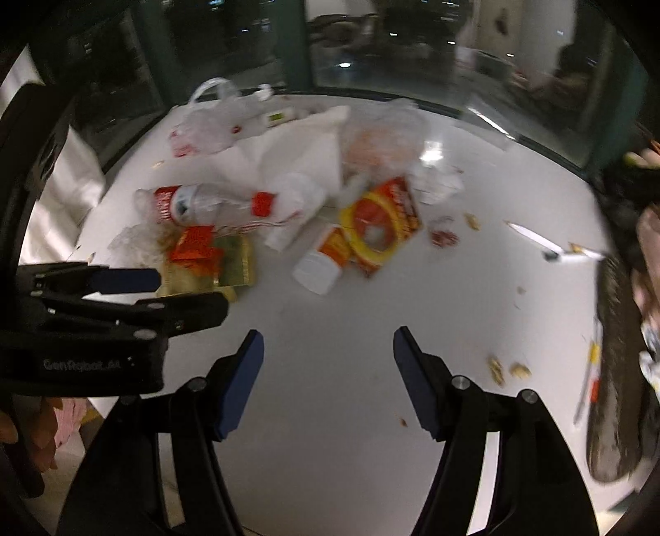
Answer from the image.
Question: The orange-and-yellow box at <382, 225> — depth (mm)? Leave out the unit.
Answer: 266

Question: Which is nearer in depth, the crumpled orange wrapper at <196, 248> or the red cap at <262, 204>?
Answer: crumpled orange wrapper

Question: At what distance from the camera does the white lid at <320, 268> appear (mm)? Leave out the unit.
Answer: 247

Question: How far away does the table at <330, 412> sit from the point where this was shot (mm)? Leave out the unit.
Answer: 212

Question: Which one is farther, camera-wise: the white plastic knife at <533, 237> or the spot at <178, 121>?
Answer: spot at <178, 121>

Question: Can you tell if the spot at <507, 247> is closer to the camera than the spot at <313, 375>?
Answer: no

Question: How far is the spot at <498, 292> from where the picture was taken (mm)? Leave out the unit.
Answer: 255

